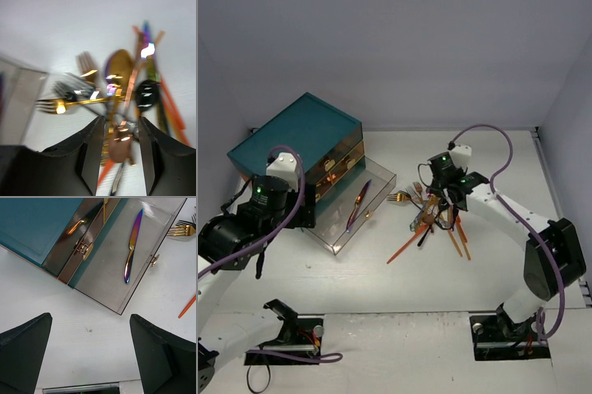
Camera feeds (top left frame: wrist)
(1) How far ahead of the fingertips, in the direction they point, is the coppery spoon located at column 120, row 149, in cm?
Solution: 2
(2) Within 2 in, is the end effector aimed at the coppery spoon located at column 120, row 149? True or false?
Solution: False.
